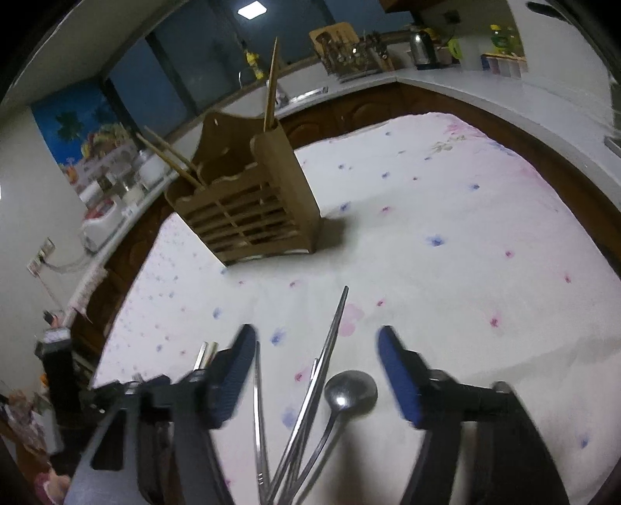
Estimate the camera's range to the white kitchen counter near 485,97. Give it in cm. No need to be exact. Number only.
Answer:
30
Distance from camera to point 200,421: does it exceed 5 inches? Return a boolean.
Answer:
False
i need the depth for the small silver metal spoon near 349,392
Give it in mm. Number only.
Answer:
148
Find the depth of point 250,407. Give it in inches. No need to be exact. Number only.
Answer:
7
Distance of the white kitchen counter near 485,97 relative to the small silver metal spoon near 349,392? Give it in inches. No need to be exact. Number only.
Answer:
22
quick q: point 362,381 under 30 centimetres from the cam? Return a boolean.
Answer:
True
